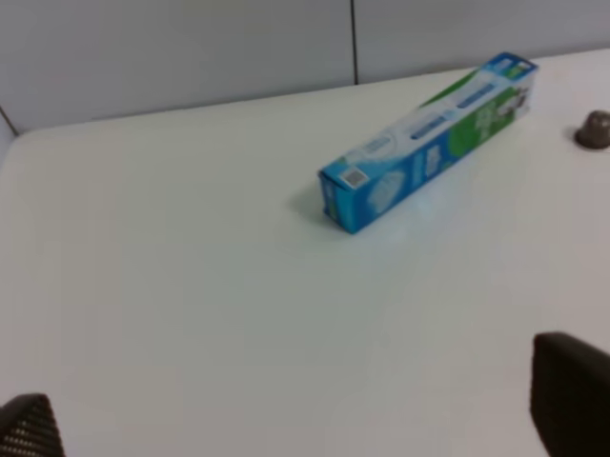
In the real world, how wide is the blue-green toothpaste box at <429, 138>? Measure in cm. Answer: 6 cm
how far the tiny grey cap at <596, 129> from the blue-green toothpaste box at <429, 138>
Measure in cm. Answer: 17 cm
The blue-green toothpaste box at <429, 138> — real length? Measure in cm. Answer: 25 cm
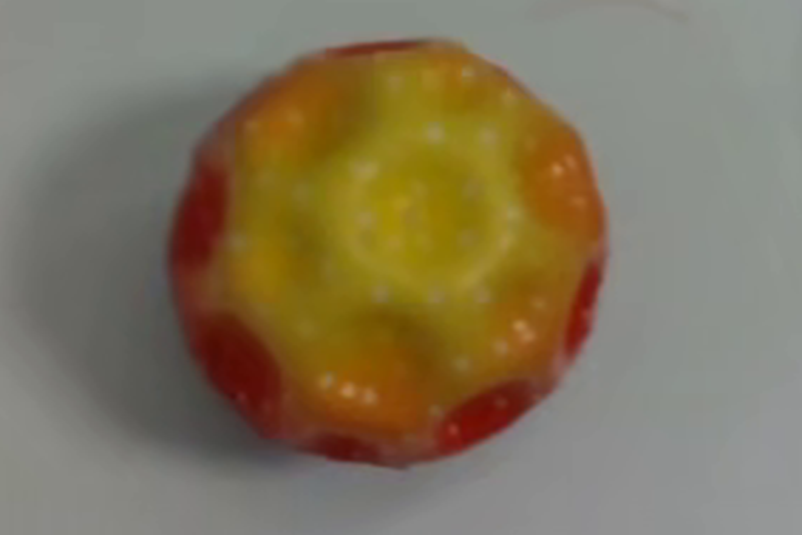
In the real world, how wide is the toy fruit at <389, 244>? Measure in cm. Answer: 7 cm
